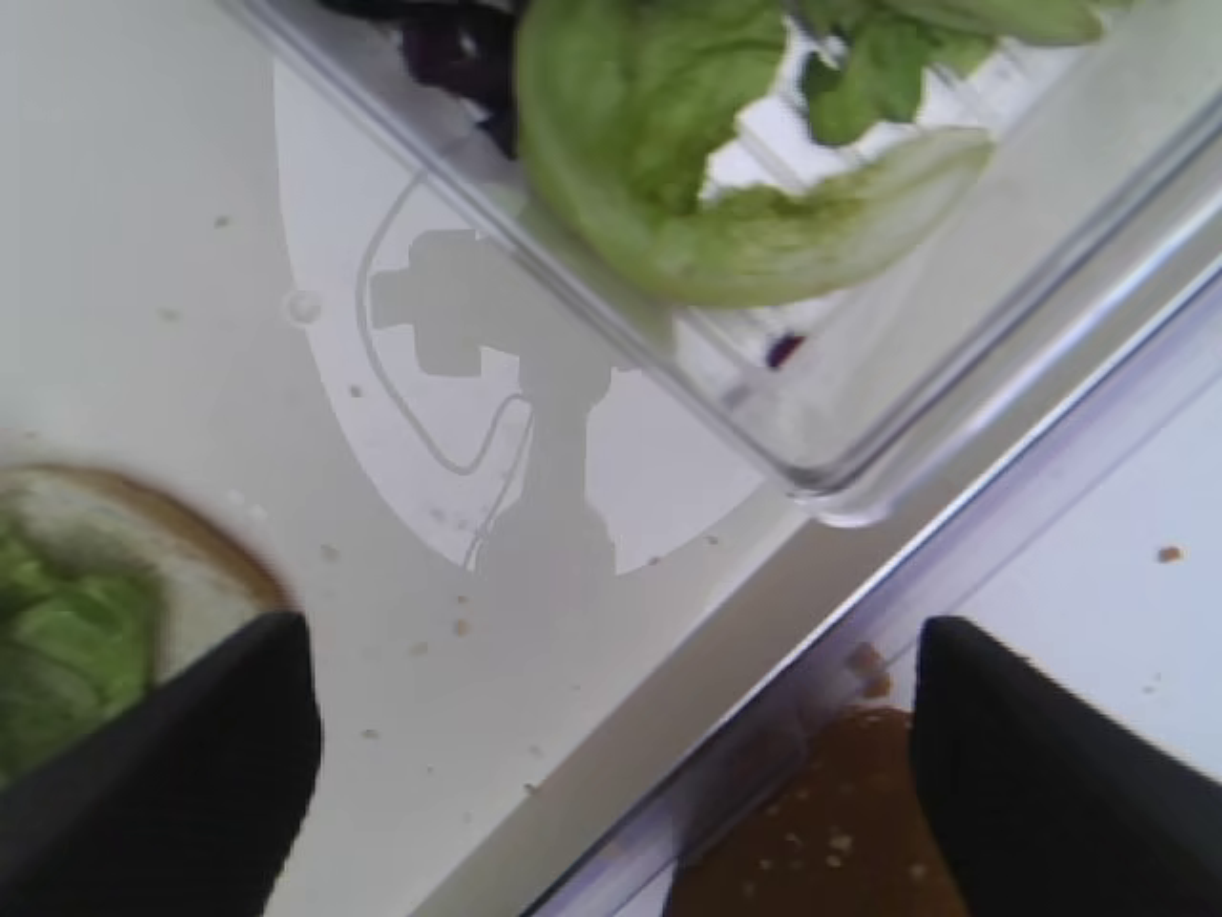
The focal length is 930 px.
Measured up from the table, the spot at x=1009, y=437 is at 17 mm.
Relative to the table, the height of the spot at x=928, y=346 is 40 mm.
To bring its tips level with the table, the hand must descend 93 mm.
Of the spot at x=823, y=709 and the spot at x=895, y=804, the spot at x=895, y=804 is higher.
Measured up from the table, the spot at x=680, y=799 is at 25 mm.
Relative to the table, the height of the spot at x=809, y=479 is 49 mm.
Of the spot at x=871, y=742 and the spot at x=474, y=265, the spot at x=474, y=265 is lower.
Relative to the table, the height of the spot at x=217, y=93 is 0 mm.
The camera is 195 mm above the table.
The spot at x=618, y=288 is 19 mm above the table.
